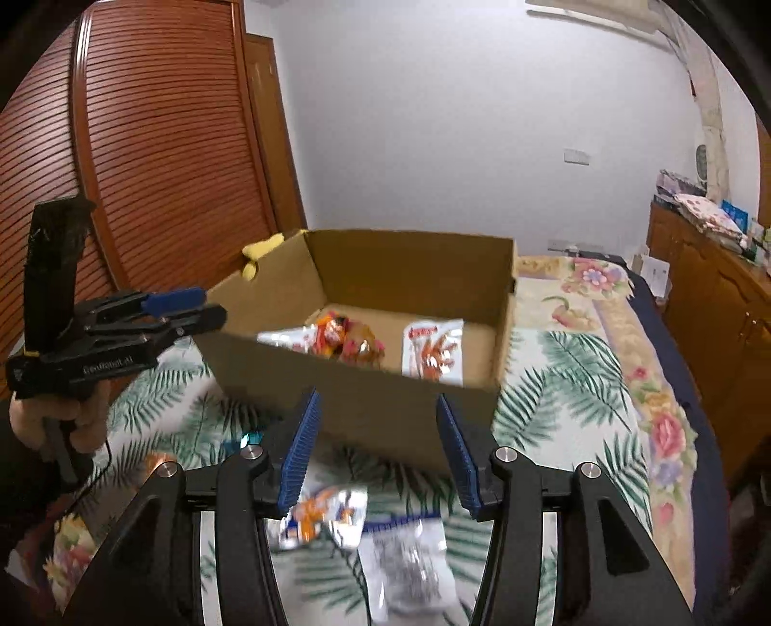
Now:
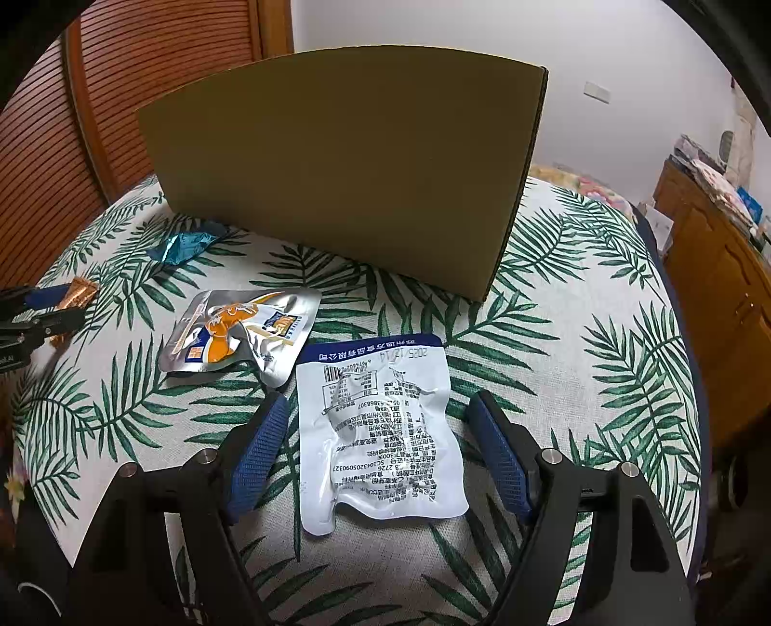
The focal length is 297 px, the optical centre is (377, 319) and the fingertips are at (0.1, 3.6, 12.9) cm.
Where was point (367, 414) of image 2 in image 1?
[403, 565]
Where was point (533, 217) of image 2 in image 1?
[518, 384]
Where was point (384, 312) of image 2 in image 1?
[409, 500]
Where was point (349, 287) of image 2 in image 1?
[384, 481]
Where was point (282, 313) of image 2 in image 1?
[344, 507]
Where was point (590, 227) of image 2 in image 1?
[568, 374]
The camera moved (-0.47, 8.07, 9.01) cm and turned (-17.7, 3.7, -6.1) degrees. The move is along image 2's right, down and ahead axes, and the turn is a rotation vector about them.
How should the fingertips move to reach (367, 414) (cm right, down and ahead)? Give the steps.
In image 1: (403, 565)
Lens distortion: too large to triangulate
Depth by eye ≈ 10.7 cm
Right of the camera ≈ -0.4 cm
Down from the camera ≈ 3.6 cm
Offset = (right, down, depth) - fingertips = (-0.4, 3.6, 10.7) - (0.1, 3.6, 12.9) = (-0.5, 0.0, -2.2) cm
Between the fingers? yes
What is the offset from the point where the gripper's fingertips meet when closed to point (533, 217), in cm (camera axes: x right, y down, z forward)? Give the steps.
In image 1: (518, 384)
Lens distortion: too large to triangulate
Depth by eye ≈ 22.0 cm
Right of the camera ≈ 13.4 cm
Down from the camera ≈ -8.8 cm
Offset = (right, down, depth) - fingertips = (13.4, -8.8, 22.0) - (0.1, 3.6, 12.9) = (13.3, -12.4, 9.1) cm
Between the fingers? no
